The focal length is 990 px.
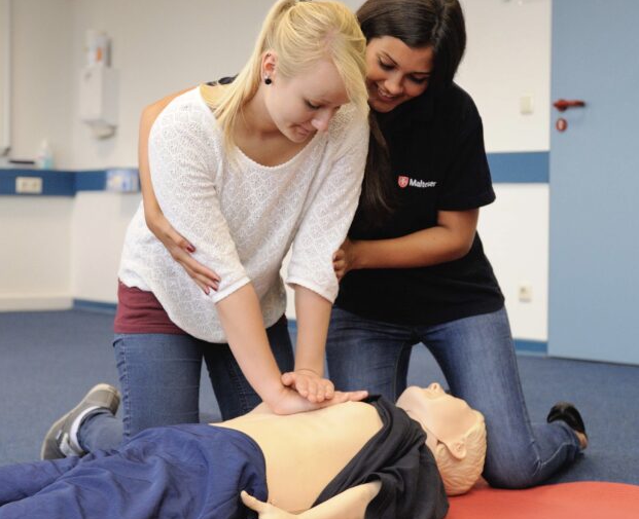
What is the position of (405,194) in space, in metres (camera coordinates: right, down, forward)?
(0.19, -0.14, 2.19)

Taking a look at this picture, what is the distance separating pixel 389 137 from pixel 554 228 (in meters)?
2.42

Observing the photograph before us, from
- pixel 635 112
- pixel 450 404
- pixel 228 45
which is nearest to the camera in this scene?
pixel 450 404

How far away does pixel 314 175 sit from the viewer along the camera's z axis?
6.27 feet

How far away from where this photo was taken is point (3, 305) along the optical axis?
6344 millimetres

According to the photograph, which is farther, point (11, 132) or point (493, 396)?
point (11, 132)

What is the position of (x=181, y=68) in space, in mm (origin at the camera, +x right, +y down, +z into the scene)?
(-830, -1152, 5933)

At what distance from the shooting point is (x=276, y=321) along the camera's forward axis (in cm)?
215

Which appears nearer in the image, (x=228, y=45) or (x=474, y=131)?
(x=474, y=131)

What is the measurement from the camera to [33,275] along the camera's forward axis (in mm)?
6491

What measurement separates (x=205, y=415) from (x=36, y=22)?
4529mm

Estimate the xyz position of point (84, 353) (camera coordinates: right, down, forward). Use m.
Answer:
(-1.06, 0.42, 4.49)

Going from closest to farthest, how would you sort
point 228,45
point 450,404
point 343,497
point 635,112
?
point 343,497, point 450,404, point 635,112, point 228,45

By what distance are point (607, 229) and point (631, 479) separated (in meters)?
2.05

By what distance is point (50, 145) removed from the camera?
21.4ft

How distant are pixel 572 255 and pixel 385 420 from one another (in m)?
2.78

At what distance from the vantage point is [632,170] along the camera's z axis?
4.17 meters

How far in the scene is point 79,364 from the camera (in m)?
4.14

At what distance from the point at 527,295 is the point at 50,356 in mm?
2148

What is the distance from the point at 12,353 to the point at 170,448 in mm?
3043

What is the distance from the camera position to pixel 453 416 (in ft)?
6.59

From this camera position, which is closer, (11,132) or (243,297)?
(243,297)

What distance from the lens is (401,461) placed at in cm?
175
